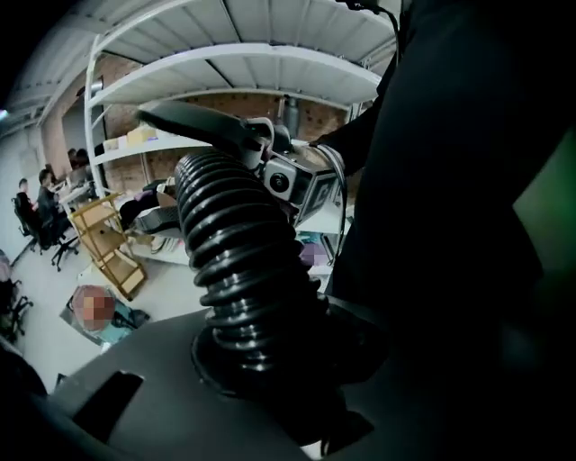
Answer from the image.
Guess how far the spot at pixel (182, 246) is from the lens.
A: 260 cm
B: 102 cm
C: 163 cm
B
How far does the camera sit from the spot at pixel (320, 247)?
A: 261 cm
B: 128 cm
C: 31 cm
D: 63 cm
B
depth from camera for the spot at pixel (310, 252)
A: 204 cm
B: 345 cm
C: 120 cm
D: 586 cm
C
Depth to the spot at pixel (180, 255), please.
A: 36 cm
B: 157 cm
C: 96 cm
D: 59 cm
C
Compute the depth of the spot at pixel (322, 276) in camera coordinates.
A: 232 cm
B: 122 cm
C: 443 cm
B
what is distance of the spot at pixel (184, 268) to the camera
A: 428 cm
B: 104 cm
C: 267 cm
D: 167 cm
B
Work out how far the spot at pixel (312, 136) is from the camera's viewpoint.
A: 50 cm
B: 228 cm
C: 107 cm
D: 487 cm
C
